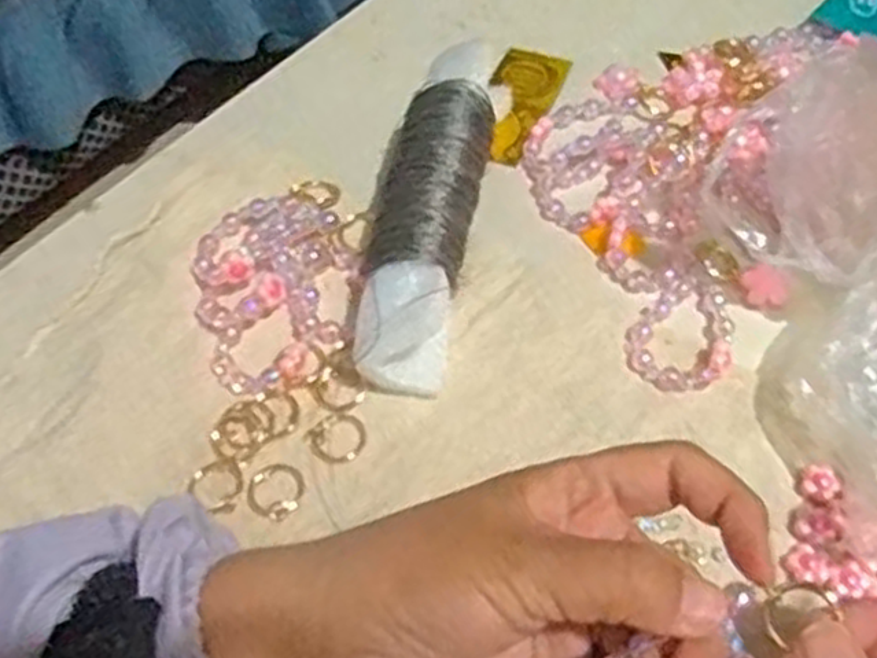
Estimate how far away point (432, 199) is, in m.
0.421
